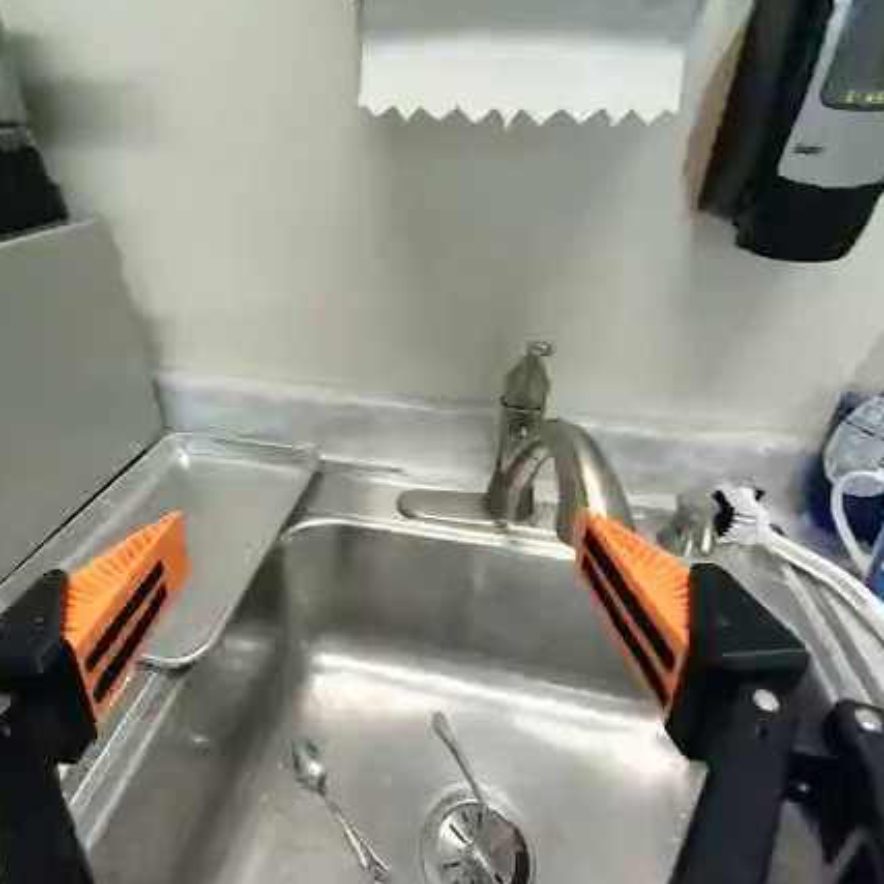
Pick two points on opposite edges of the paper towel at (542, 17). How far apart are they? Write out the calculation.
Physical size ≈ 19.4 cm
Endpoints: (362, 20), (691, 15)
Size in the image = √((691 − 362)² + (20 − 15)²) = 329 px
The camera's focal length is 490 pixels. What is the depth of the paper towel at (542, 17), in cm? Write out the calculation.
Depth = focal length × physical size ÷ size in the image = 490 × 19.4 ÷ 329 = 28.9 cm
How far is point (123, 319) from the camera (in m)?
0.590
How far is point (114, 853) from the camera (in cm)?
33.0
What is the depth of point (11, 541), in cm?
47.9
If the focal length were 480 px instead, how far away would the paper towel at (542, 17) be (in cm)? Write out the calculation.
Depth = focal length × physical size ÷ size in the image = 480 × 19.4 ÷ 329 = 28.3 cm
